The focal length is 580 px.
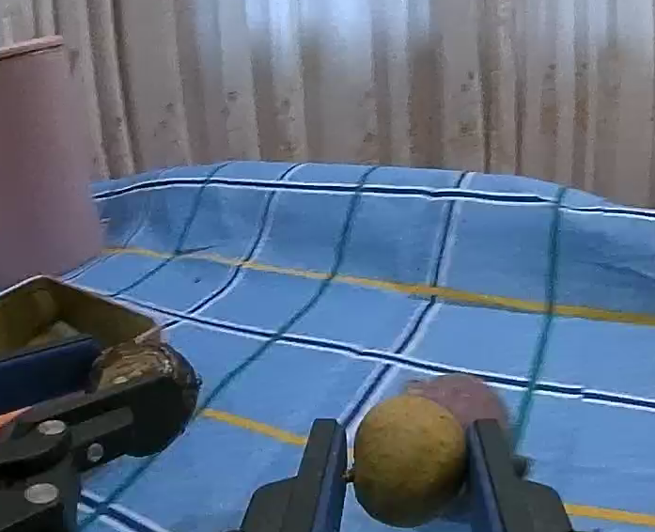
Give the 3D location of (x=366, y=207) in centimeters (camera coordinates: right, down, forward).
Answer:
(2.9, -4.4, 43.5)

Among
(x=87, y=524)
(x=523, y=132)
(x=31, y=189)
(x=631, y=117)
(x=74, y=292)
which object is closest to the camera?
(x=87, y=524)

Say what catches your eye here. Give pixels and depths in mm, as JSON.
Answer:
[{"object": "round tan fruit", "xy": [410, 461], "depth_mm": 104}]

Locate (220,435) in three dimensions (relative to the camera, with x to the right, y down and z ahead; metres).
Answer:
(-0.053, 0.081, 0.269)

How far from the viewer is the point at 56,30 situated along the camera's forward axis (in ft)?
3.086

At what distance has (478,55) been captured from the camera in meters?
1.397

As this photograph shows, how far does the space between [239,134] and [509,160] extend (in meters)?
0.779

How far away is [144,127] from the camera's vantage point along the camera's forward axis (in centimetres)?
111.0

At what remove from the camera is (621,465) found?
21.4 centimetres

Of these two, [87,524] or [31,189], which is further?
[31,189]

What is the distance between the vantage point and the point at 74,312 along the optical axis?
35.5 cm

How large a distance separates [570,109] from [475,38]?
477 mm

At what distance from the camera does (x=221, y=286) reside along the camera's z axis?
43.3 cm

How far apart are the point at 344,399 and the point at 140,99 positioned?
979mm

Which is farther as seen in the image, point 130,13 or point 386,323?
point 130,13

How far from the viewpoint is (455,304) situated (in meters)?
0.365

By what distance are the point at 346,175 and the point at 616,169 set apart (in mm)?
1738

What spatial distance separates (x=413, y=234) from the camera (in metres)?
0.407
